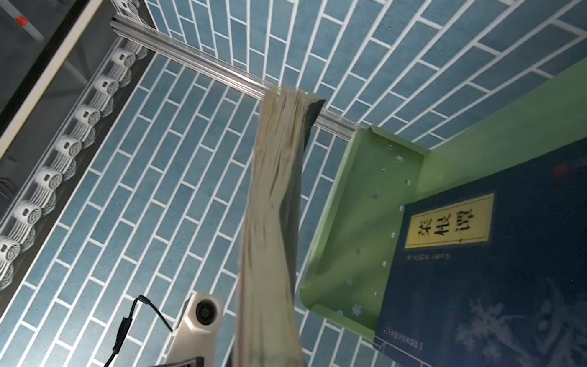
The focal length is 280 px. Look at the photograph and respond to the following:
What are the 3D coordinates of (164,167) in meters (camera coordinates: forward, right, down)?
(0.621, -0.298, -0.034)

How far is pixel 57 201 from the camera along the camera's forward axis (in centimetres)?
56.6

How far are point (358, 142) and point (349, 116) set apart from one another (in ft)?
1.23

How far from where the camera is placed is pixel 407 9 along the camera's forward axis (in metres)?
0.39

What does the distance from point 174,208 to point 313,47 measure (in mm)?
423

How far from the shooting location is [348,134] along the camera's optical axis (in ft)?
2.27

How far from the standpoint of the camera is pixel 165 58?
0.68 metres

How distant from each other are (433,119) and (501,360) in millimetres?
496

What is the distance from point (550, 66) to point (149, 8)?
0.70 m

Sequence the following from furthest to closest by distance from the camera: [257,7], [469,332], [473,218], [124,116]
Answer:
[124,116] > [257,7] > [473,218] > [469,332]

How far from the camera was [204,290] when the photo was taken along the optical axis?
22.95 inches

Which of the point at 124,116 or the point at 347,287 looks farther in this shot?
the point at 124,116

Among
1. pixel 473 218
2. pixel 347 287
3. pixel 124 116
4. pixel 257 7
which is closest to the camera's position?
pixel 473 218

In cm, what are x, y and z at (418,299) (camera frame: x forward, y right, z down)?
(22.9, 9.3, 8.3)

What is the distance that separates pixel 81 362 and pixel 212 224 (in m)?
0.35

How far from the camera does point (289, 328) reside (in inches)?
3.14

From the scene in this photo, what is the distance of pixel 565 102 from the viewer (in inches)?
7.74

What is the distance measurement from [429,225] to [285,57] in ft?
1.43

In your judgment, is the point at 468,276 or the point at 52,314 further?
the point at 52,314

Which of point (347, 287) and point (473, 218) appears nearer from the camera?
point (473, 218)

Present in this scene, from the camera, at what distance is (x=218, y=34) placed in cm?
58.2

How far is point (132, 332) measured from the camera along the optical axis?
54.5 centimetres

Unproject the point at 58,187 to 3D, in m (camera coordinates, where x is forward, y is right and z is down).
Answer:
(0.573, -0.523, 0.009)
